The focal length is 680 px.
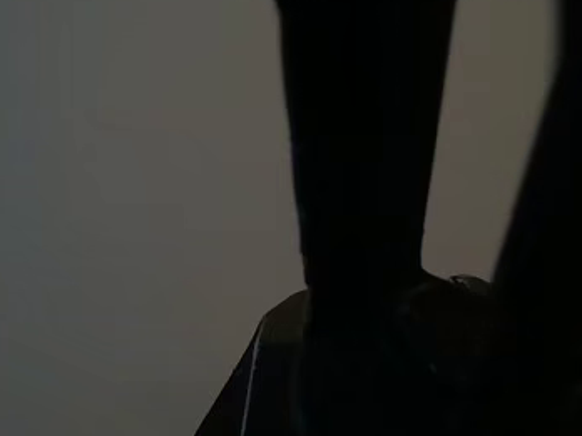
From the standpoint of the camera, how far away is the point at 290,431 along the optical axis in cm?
6.8

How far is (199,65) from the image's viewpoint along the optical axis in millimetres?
357

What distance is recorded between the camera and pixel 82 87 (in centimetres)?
36.4

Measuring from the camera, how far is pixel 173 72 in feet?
1.179

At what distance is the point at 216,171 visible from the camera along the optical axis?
40.3 cm

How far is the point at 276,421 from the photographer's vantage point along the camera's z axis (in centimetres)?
6.9

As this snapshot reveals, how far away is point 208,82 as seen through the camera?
1.193 ft
